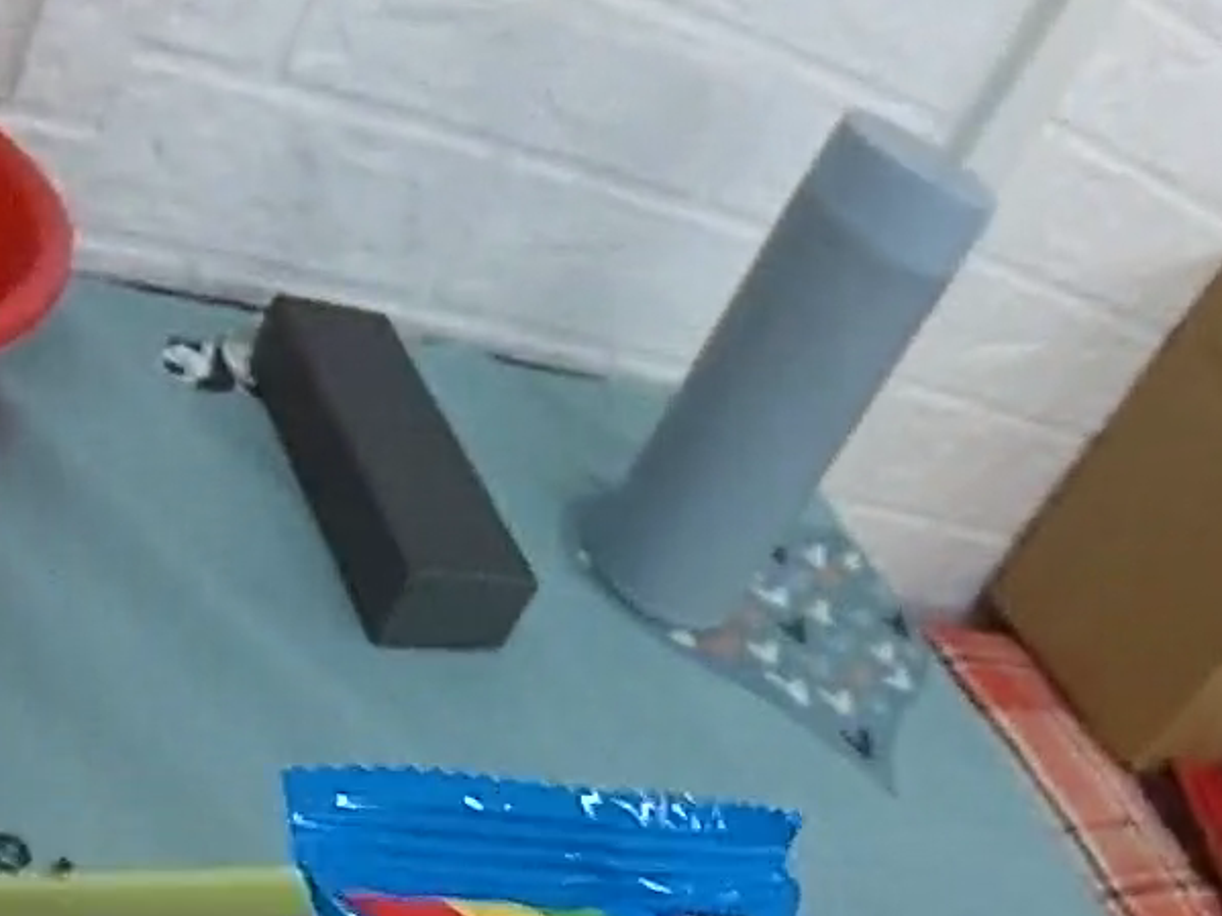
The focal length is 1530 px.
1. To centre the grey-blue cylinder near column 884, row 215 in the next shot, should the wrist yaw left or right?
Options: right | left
right
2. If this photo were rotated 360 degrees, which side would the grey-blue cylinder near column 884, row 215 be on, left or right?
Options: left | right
right
